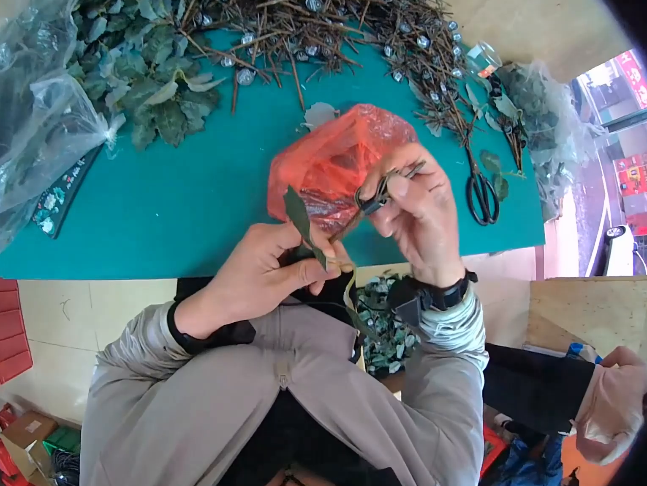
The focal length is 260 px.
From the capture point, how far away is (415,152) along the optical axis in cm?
18.6

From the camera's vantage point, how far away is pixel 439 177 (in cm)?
19.5

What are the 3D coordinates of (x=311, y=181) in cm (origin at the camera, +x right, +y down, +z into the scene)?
(-1.4, -7.8, 32.5)

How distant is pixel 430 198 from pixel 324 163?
0.183m

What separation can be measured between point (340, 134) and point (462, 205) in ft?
0.825

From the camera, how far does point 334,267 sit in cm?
19.6

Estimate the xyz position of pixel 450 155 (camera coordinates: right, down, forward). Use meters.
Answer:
(0.237, -0.156, 0.415)

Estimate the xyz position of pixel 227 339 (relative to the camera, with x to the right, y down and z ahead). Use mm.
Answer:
(-99, 103, 249)

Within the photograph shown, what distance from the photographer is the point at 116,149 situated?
23.0cm

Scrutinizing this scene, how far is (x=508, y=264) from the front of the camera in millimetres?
1512

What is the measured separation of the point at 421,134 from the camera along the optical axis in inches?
15.75

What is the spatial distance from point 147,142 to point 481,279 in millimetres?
1833

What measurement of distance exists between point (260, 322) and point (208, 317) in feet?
0.519

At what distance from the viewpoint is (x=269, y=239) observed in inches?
7.48

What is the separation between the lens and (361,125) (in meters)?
0.351

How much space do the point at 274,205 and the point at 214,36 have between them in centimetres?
33.7

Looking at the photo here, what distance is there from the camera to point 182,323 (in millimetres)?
207

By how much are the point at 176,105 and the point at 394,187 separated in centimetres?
30.3
